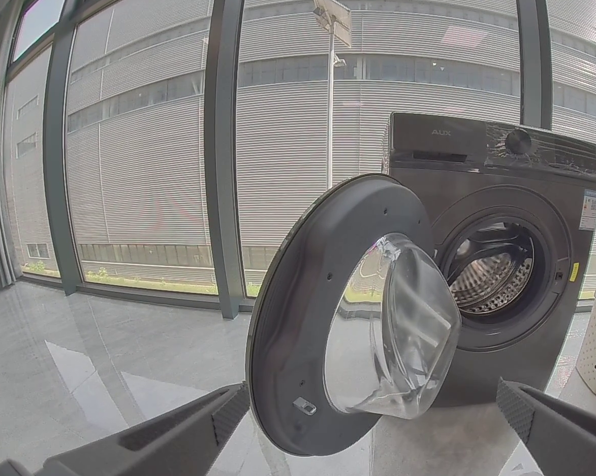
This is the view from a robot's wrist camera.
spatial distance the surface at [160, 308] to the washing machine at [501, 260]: 1713 millimeters
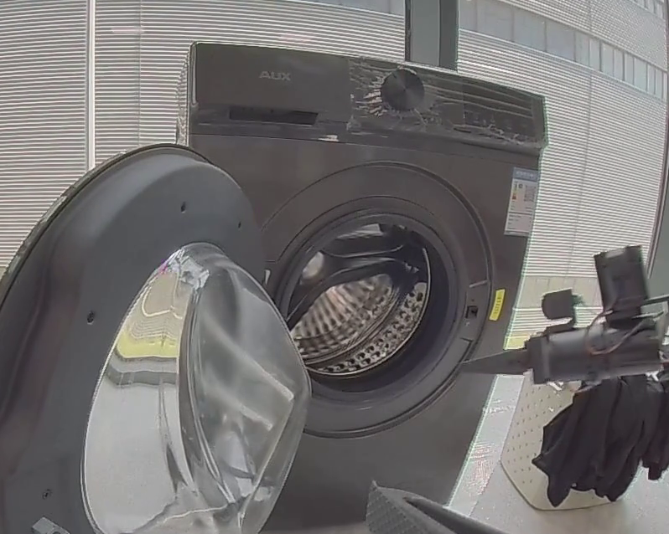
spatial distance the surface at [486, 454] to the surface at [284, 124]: 1032 millimeters
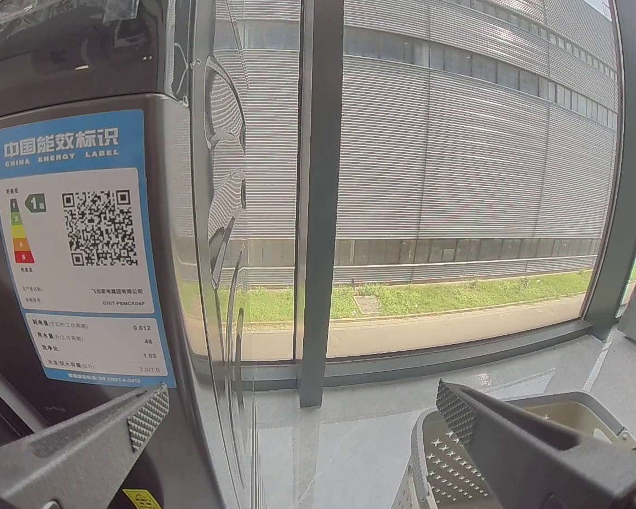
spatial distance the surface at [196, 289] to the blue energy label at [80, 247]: 52 millimeters
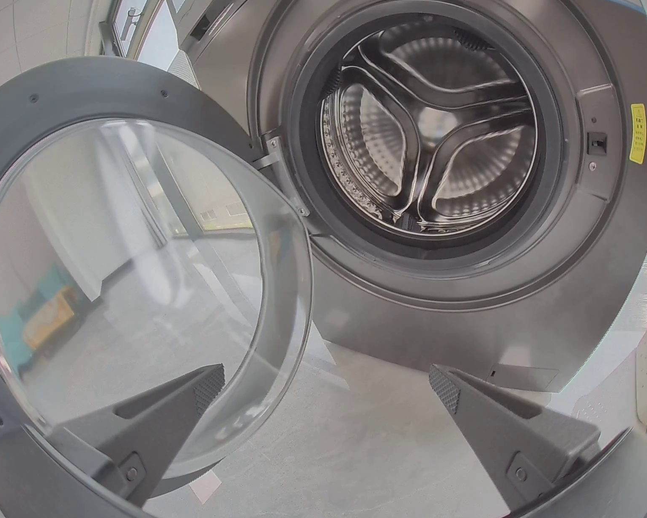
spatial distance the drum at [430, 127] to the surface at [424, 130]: 16 millimeters
